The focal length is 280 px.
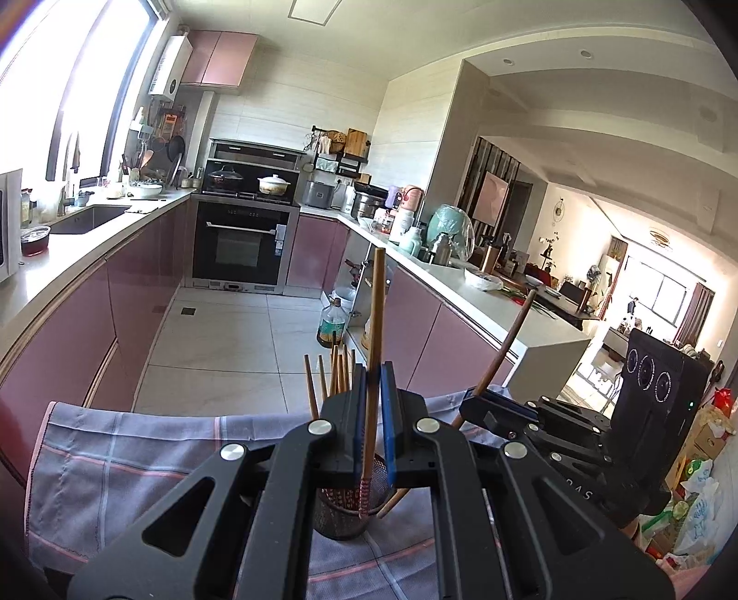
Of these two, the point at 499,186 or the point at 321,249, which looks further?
the point at 499,186

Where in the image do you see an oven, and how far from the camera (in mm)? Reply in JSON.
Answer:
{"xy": [240, 244], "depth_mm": 2095}

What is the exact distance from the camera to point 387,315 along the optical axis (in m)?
1.496

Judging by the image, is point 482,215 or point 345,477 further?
point 482,215

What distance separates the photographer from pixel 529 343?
758mm

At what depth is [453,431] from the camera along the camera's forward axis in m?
0.076

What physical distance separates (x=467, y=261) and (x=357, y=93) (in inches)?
80.85

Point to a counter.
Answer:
(485, 295)

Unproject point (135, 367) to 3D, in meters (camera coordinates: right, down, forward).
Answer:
(-1.096, 0.321, 0.949)

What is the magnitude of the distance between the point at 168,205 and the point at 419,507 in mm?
1716

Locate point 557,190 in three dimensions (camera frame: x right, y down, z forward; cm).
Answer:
(321.2, -184.7, 386.0)

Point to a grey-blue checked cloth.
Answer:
[120, 456]

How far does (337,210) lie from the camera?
8.067 ft

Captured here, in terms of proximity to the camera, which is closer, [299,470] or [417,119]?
[299,470]

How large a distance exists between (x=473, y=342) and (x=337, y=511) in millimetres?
820

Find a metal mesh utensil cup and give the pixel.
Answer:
[343,519]

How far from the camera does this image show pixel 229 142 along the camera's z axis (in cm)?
204.0

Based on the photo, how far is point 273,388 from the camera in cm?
141.8

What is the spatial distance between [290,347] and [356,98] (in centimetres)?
242.2

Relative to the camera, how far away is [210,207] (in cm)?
185.6

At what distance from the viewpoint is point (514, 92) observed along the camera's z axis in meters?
1.842
